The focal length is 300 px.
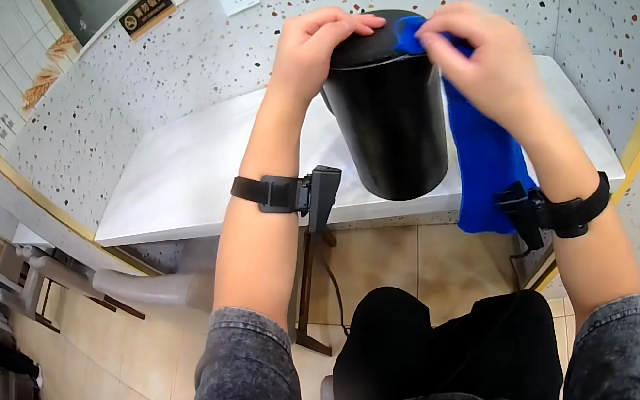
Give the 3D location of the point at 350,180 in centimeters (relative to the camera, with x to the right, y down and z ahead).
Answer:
(4.8, -3.1, 46.7)

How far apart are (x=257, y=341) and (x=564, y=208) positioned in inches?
12.08

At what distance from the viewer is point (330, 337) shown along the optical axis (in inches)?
46.66

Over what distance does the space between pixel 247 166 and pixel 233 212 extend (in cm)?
4.8

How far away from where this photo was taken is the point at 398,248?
1231mm

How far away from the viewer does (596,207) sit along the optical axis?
17.2 centimetres

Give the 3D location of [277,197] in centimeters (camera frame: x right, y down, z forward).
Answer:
(-4.0, -0.3, 28.4)

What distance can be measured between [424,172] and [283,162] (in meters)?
0.206

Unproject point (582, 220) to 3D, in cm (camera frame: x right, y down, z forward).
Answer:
(22.2, 1.3, 18.1)

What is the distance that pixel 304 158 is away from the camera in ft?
1.632

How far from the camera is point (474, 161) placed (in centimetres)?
29.4

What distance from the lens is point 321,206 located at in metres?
0.314

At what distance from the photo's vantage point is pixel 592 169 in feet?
0.578

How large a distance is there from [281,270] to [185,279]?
0.355 m

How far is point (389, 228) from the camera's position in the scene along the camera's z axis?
51.03 inches

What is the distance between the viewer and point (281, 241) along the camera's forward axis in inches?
11.63

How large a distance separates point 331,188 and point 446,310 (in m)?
0.934
